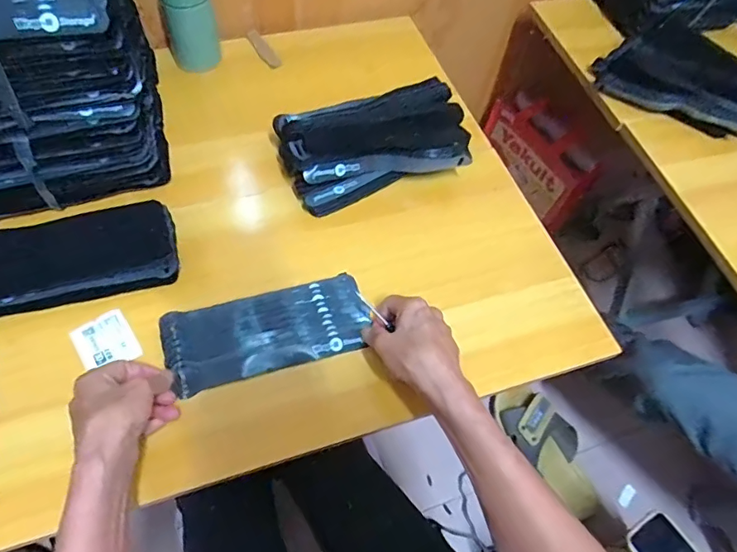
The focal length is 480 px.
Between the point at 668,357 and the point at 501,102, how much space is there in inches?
24.00

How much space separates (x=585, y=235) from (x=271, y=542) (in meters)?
0.988

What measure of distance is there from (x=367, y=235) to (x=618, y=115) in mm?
411

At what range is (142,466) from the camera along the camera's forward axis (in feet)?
1.322

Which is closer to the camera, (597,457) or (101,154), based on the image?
(101,154)

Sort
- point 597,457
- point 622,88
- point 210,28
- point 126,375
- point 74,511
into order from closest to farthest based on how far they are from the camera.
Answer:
point 74,511, point 126,375, point 210,28, point 622,88, point 597,457

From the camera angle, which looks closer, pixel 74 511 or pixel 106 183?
pixel 74 511

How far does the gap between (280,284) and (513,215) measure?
0.966ft

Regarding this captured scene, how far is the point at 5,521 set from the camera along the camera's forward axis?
38.2 cm

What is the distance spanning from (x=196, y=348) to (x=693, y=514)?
951 millimetres

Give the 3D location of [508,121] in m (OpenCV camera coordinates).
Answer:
(0.294, -0.328, 1.035)

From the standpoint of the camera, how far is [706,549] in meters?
0.910

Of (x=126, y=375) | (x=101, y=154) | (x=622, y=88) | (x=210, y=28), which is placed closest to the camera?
(x=126, y=375)

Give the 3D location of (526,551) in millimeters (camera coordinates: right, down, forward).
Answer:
(110, 193, 344)

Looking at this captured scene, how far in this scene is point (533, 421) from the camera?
927 millimetres

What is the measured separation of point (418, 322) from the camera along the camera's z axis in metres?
0.421

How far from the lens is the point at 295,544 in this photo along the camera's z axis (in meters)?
0.514

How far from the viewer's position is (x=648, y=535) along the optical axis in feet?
2.461

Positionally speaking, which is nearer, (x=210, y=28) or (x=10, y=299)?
(x=10, y=299)

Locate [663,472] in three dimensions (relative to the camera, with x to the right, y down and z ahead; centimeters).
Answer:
(58.1, 38.8, 98.4)

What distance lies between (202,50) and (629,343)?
2.466 feet

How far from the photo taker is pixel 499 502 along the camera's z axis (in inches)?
14.06

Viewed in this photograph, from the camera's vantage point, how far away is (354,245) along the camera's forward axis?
60.3 cm
